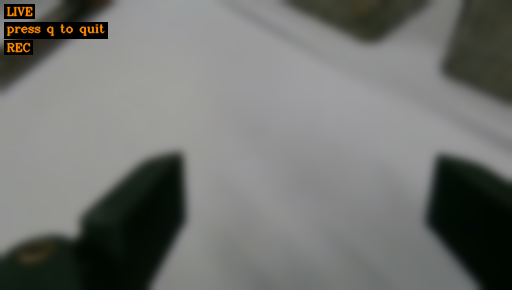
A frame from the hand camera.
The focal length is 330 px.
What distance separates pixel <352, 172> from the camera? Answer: 14.8 centimetres
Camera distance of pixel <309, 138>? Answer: 16.4 centimetres
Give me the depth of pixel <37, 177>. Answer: 16.8 centimetres
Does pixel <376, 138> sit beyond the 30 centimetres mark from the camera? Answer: No
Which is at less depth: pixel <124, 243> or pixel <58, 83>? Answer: Pixel <124, 243>
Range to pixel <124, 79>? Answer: 20.9 centimetres
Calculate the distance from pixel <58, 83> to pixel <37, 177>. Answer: 7.4 centimetres
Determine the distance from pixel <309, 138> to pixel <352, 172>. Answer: 2.8 centimetres
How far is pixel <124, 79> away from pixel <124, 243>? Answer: 16.5 centimetres
